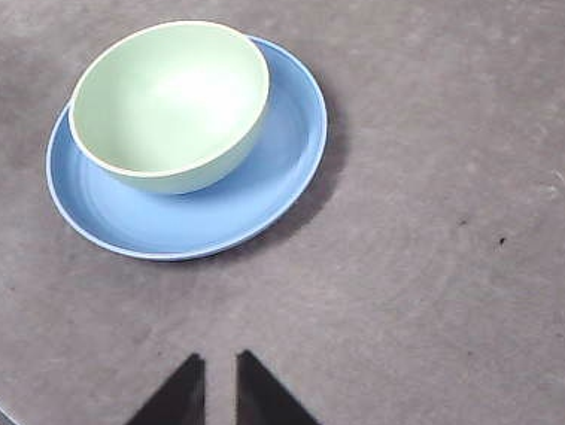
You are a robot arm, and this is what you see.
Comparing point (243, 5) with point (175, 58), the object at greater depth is point (243, 5).
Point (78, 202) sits 45.2 centimeters from the camera.
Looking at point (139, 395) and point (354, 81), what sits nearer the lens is point (139, 395).
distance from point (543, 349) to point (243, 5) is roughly 35.2 centimeters
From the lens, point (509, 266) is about 40.8 centimeters away.
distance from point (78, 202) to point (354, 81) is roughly 21.7 centimeters
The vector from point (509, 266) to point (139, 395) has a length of 22.9 centimeters.
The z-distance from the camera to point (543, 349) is 38.0 centimeters.
